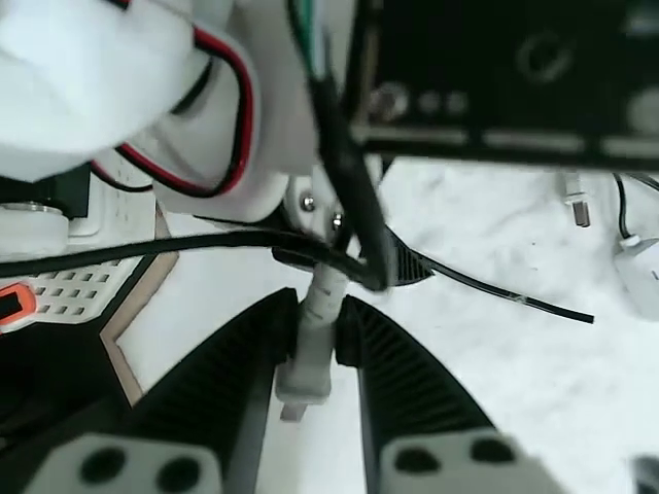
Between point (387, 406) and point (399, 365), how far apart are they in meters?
0.01

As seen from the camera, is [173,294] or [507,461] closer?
[507,461]

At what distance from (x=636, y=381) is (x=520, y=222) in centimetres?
12.2

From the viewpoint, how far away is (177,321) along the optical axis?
0.28 meters

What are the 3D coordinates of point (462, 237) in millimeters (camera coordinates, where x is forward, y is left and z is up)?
(293, -87, 2)

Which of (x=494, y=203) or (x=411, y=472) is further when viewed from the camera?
(x=494, y=203)

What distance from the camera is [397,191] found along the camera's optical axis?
29.6cm

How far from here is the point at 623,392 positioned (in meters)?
0.29

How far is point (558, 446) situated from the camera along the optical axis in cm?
28.2

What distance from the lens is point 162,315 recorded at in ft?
0.90

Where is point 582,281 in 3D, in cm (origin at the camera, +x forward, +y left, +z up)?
(29.7, -16.3, -2.6)

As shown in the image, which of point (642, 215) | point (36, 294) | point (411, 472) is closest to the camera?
point (411, 472)

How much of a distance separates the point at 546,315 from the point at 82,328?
0.28 meters

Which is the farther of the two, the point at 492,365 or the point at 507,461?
the point at 492,365

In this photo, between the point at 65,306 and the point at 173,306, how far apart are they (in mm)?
56

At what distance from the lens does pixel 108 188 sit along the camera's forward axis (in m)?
0.27

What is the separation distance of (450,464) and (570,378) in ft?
0.84

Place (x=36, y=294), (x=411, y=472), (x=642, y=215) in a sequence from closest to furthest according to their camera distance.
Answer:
1. (x=411, y=472)
2. (x=36, y=294)
3. (x=642, y=215)

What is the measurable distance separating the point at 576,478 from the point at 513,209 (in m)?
0.17

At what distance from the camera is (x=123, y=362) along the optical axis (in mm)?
270

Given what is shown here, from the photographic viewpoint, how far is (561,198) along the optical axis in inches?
11.93

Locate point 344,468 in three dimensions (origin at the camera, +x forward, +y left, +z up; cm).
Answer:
(27.1, -1.2, -13.2)

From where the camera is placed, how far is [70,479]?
0.07 m
